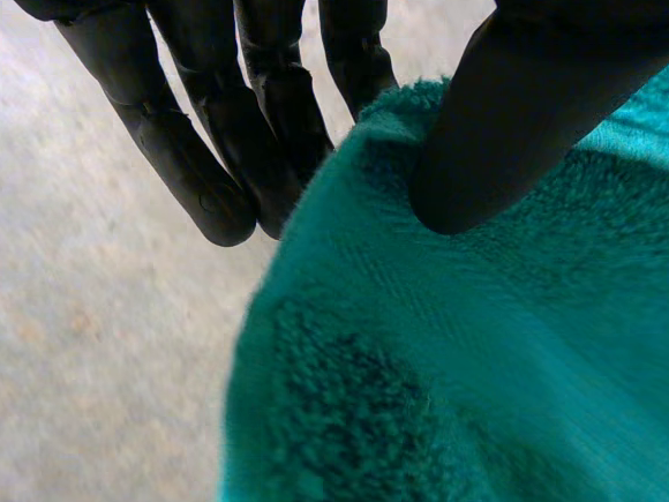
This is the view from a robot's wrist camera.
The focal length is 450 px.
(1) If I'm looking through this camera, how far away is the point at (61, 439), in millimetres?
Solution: I'd say 621 mm.
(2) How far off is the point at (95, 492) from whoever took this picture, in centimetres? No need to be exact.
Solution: 63 cm.
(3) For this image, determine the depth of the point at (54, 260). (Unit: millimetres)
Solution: Maybe 628 mm.
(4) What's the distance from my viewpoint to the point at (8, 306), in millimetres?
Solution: 609 mm, roughly.
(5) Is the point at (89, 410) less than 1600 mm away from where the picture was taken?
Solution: Yes
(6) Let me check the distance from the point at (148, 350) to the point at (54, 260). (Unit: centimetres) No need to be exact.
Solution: Best guess: 18 cm.
